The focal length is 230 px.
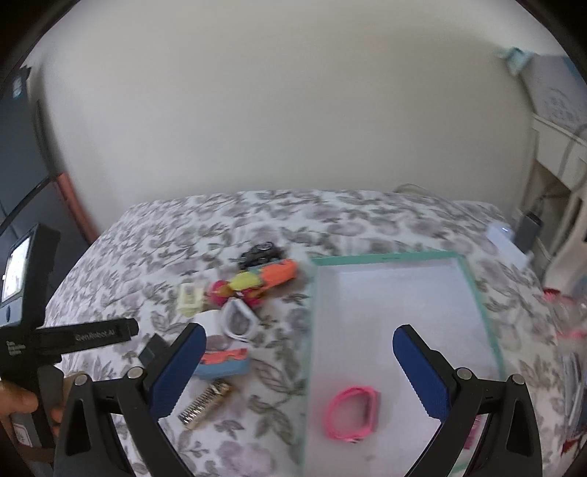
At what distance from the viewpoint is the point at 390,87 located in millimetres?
346

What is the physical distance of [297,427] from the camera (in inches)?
7.45

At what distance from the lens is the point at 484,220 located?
37.0cm

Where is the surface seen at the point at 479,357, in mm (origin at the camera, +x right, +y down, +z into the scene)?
(226, 124, 192)

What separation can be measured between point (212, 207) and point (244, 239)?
0.662ft

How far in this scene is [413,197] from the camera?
45.8 centimetres

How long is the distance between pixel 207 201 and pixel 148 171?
1.118 feet

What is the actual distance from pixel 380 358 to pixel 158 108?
2.702ft

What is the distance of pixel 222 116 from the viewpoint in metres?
0.48

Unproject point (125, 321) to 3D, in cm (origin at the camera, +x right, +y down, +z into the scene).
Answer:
(-13.2, 4.9, 13.1)

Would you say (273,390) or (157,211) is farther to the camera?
(157,211)

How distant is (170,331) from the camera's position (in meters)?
0.30

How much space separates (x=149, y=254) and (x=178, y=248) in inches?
3.63

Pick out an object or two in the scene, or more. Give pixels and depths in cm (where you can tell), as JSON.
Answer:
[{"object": "pink band", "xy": [352, 412]}, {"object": "pale wall", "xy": [293, 109], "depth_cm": 44.0}]

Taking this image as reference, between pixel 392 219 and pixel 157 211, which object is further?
pixel 157 211

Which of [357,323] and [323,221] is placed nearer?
[357,323]

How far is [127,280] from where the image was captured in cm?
40.3

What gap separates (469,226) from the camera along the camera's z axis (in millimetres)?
367
